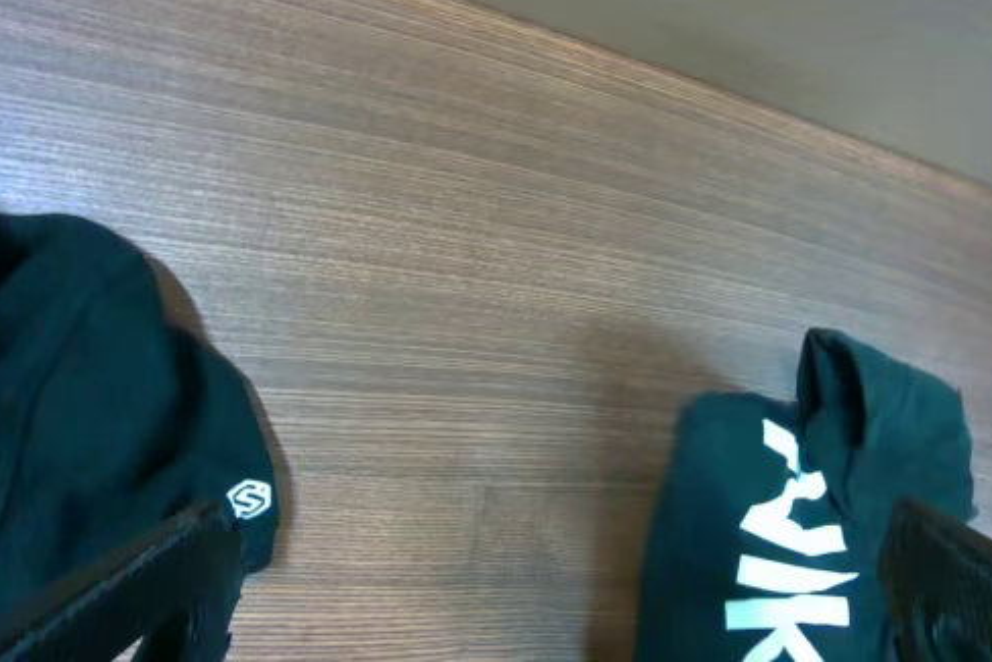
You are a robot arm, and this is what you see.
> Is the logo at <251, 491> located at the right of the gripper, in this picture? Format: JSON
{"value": false}
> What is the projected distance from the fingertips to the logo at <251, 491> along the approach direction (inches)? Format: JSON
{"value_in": 6.0}
